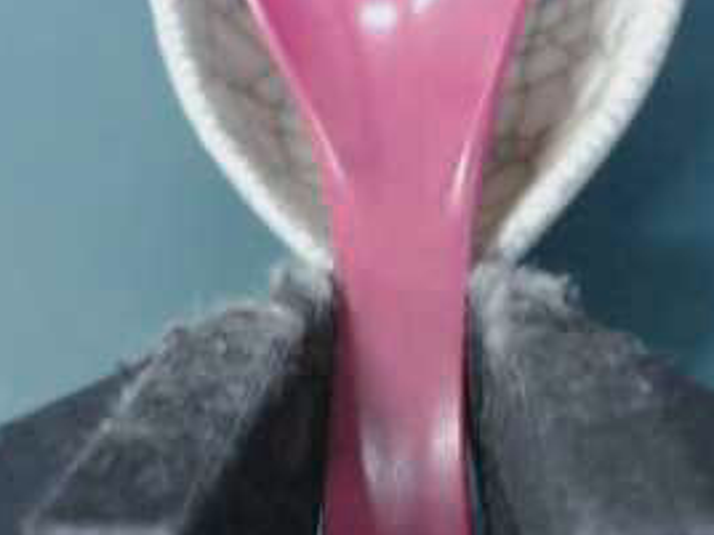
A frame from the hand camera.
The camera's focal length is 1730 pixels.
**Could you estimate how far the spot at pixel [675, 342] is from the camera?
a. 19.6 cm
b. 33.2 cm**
a

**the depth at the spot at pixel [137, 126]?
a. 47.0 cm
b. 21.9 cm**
b

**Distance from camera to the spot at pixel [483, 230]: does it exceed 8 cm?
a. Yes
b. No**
a

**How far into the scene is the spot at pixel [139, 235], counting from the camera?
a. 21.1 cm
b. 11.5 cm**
a

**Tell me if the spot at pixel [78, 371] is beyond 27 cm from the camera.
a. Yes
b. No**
b

